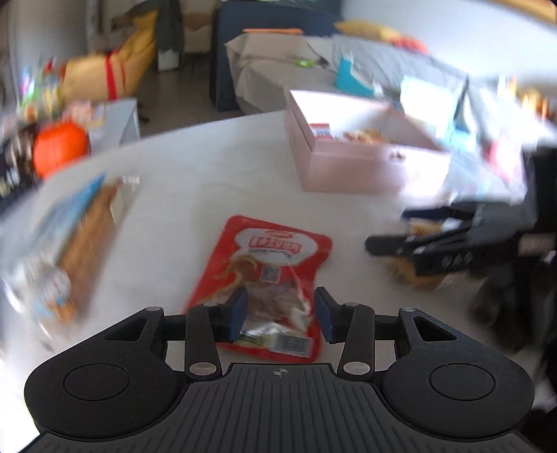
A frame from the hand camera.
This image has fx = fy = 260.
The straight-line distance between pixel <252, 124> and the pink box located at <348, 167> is 0.210 m.
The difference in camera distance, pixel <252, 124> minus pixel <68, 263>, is 0.267 m.
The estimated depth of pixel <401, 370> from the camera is 0.056 m.
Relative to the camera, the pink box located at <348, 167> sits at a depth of 0.290 m.
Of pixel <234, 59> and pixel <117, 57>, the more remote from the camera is pixel <234, 59>.
